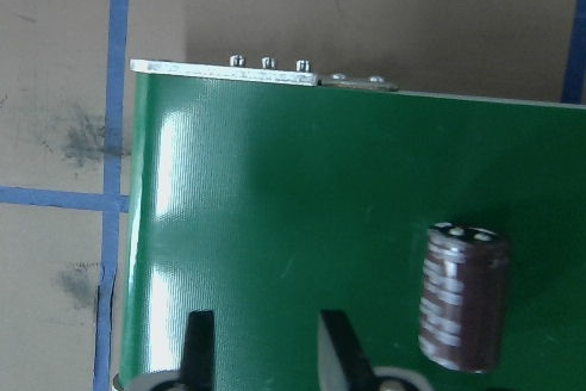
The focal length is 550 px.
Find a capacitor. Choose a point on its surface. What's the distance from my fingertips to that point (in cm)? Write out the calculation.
Where the fingertips would meet: pixel (265, 345), depth ≈ 16.0 cm
Capacitor: pixel (466, 264), depth ≈ 21.3 cm
Forward = object depth − fingertip depth = 21.3 − 16.0 = 5.3 cm
Right of the fingertips ≈ 8.2 cm
Down from the fingertips ≈ -1.2 cm
Straight-line distance = √(forward² + right² + down²) = √(5.3² + 8.2² + (-1.2)²) = 9.8 cm
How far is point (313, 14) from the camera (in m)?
0.295
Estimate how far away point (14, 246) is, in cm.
33.4
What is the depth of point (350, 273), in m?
0.240
